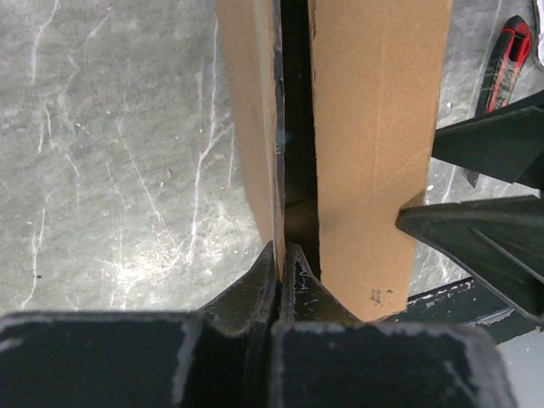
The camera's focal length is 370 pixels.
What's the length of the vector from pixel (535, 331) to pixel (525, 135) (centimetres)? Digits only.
46
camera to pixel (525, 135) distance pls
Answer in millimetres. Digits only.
193
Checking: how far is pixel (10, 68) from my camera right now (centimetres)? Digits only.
31
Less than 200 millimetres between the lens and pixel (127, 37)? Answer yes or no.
no
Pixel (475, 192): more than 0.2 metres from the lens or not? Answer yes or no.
yes
